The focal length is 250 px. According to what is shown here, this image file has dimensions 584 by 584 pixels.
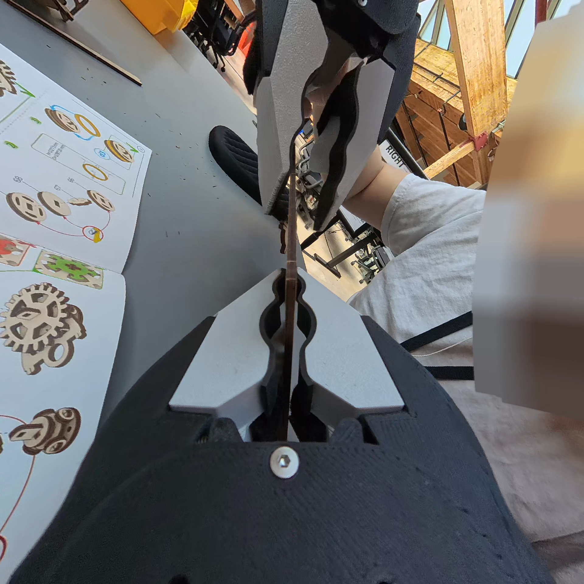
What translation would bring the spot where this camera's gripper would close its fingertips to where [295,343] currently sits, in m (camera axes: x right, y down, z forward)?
(0.004, 0.069, 0.110)

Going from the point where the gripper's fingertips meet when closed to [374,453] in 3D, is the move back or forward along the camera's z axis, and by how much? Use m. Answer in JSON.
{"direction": "back", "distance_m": 0.101}

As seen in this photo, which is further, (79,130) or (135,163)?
(135,163)

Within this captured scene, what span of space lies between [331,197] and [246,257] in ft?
0.476

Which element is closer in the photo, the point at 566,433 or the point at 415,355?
the point at 566,433

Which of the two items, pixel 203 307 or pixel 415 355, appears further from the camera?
pixel 415 355

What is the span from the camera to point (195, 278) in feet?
0.647

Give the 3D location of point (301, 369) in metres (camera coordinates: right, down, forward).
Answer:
(0.003, 0.023, 0.074)

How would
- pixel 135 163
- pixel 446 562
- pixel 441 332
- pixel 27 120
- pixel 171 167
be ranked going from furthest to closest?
pixel 441 332 → pixel 171 167 → pixel 135 163 → pixel 27 120 → pixel 446 562

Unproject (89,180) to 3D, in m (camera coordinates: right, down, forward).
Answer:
(-0.135, -0.075, 0.164)

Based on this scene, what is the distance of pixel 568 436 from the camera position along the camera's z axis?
0.223 m

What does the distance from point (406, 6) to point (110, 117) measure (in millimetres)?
237

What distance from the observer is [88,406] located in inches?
3.83

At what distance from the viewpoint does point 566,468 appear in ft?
0.709

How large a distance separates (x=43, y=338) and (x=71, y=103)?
0.199 m

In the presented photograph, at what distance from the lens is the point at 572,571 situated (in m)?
0.198

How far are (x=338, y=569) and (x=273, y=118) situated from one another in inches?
6.23

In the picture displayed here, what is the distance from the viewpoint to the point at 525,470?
9.00 inches

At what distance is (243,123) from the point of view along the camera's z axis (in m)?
0.546

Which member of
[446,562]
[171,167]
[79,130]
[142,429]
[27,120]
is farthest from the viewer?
[171,167]

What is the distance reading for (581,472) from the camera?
0.692 ft

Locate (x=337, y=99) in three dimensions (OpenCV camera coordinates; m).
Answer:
(0.029, -0.122, 0.155)

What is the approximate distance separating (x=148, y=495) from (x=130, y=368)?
0.331 feet

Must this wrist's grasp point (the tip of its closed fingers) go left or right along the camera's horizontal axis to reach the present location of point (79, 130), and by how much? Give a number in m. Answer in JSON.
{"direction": "left", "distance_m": 0.155}

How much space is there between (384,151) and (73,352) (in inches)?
40.04

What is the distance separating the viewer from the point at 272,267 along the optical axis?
1.023 feet

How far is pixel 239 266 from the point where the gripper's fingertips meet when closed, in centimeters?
11.6
